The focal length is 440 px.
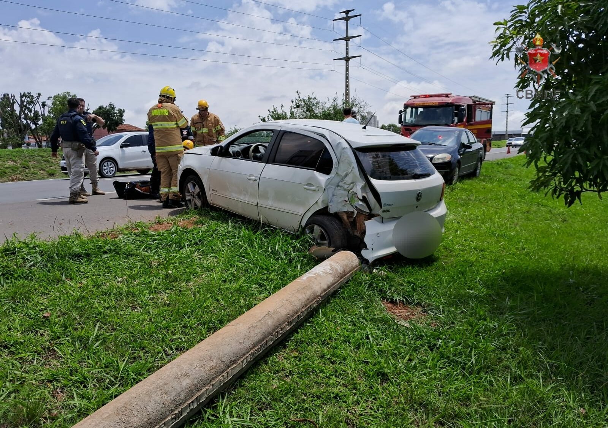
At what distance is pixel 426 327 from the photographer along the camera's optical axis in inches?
145

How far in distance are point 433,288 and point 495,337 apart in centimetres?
95

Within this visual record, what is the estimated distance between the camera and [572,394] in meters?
2.86

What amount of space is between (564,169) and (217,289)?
122 inches

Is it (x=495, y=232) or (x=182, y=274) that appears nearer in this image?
(x=182, y=274)

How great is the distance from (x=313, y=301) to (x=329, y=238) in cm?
122

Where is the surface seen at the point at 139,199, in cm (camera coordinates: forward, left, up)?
(864, 322, 27)

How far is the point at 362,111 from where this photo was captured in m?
28.8

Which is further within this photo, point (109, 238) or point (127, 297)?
point (109, 238)

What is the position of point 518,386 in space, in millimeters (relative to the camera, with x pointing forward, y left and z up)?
(2910, -1414, -1135)

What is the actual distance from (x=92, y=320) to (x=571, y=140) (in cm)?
392

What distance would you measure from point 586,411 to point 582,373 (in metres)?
0.38

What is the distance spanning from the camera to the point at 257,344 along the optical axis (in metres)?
2.98

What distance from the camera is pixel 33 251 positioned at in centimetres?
422

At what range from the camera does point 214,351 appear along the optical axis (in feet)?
8.92

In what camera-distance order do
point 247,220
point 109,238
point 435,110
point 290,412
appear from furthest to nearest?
1. point 435,110
2. point 247,220
3. point 109,238
4. point 290,412

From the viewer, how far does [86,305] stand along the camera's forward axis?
11.4ft

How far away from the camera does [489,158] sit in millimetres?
26859

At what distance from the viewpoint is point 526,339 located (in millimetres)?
3424

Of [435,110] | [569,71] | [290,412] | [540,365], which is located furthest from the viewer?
[435,110]

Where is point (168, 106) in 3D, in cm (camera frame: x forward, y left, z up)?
(724, 222, 176)

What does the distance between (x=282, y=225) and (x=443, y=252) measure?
2064 mm

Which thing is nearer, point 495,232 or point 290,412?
point 290,412
